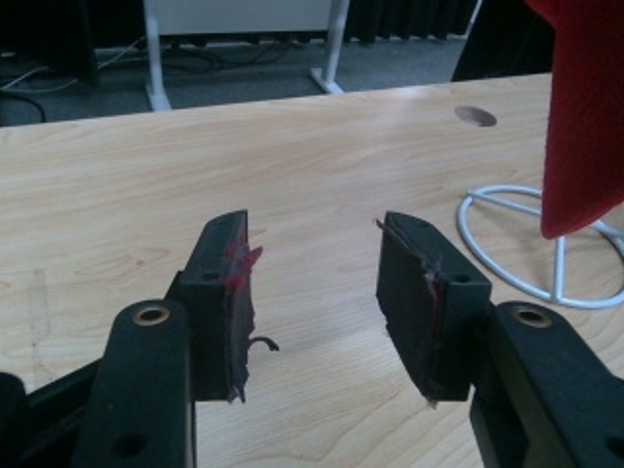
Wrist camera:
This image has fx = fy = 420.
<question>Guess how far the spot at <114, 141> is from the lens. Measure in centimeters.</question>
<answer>~37.3 centimeters</answer>
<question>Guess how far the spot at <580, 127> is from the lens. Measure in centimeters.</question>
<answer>~11.3 centimeters</answer>
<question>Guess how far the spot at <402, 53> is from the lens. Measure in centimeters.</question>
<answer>~233.8 centimeters</answer>
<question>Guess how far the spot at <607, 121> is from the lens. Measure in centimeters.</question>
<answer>~10.5 centimeters</answer>
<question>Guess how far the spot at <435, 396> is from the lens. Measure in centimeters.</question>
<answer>~8.4 centimeters</answer>
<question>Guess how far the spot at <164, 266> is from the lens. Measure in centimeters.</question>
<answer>~27.8 centimeters</answer>
